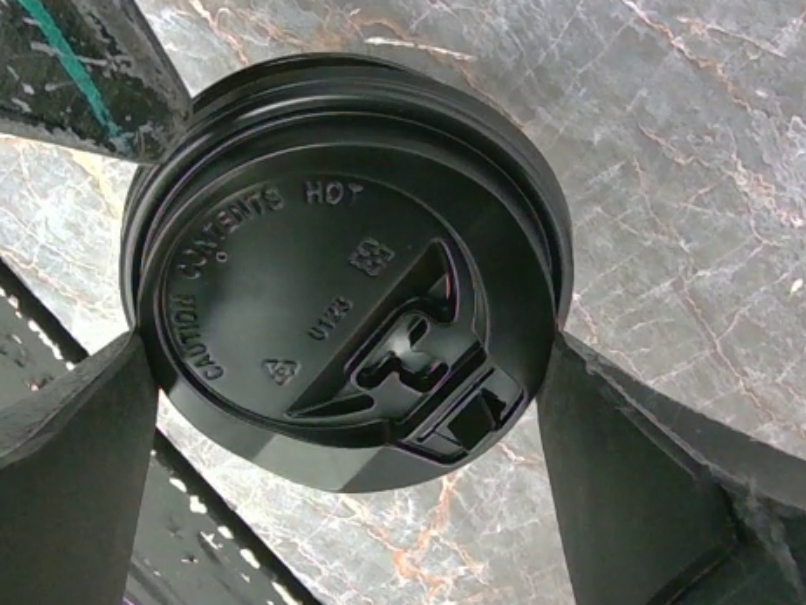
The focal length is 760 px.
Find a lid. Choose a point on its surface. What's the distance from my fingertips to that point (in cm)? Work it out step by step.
Where the fingertips would meet: pixel (349, 347), depth ≈ 15.0 cm
Lid: pixel (348, 255), depth ≈ 13.0 cm
Ahead = object depth - fingertip depth = 13.0 - 15.0 = -2.0 cm
Right of the fingertips ≈ 0.0 cm
Down from the fingertips ≈ -1.8 cm
Total distance = √(ahead² + right² + down²) = √((-2.0)² + 0.0² + (-1.8)²) = 2.7 cm
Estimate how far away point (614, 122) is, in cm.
24.2
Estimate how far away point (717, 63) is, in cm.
23.5
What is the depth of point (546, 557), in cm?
31.1
